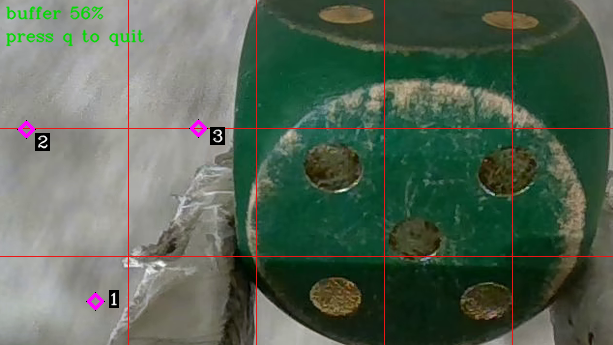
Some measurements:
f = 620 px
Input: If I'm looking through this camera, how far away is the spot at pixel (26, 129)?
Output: The camera is separated from the spot at pixel (26, 129) by 333 mm.
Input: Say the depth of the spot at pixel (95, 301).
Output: In this image, the depth of the spot at pixel (95, 301) is roughly 393 mm.
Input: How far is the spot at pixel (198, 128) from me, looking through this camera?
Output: The range from the camera to the spot at pixel (198, 128) is 323 mm.
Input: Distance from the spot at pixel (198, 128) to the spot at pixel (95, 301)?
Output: The actual distance between the spot at pixel (95, 301) and the spot at pixel (198, 128) is close to 148 mm.
